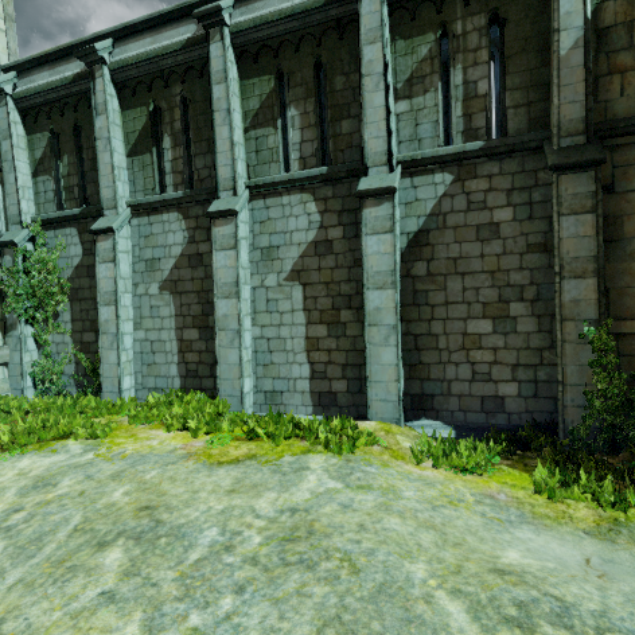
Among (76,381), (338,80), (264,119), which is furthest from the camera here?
(76,381)

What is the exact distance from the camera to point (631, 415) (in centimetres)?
734

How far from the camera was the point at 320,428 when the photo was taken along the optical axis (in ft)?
24.6

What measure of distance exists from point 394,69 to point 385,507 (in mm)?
8742

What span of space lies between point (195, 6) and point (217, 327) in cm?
785

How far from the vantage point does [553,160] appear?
7.75m

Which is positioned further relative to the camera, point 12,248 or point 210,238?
point 12,248

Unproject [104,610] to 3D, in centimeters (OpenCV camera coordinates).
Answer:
(-182, 251, 364)

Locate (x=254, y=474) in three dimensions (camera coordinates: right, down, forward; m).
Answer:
(-0.92, 2.31, 6.29)

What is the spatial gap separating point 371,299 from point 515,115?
15.1ft

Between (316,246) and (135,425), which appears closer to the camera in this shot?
(135,425)

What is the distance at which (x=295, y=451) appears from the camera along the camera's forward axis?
23.4 feet

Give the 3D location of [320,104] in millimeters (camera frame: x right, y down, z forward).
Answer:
(90, -4971, 10212)

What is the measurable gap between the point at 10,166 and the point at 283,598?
14.7 meters

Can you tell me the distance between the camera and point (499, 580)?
3.78m

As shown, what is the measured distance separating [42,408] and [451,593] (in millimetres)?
10405

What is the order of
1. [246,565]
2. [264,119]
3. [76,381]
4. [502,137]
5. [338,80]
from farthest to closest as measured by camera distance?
[76,381], [264,119], [338,80], [502,137], [246,565]

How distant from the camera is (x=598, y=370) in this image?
24.1ft

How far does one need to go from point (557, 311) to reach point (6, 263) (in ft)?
48.3

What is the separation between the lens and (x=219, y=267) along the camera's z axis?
10.4 metres

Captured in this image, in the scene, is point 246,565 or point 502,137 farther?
point 502,137

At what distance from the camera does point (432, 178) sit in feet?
30.0

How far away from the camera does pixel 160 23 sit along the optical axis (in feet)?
36.7
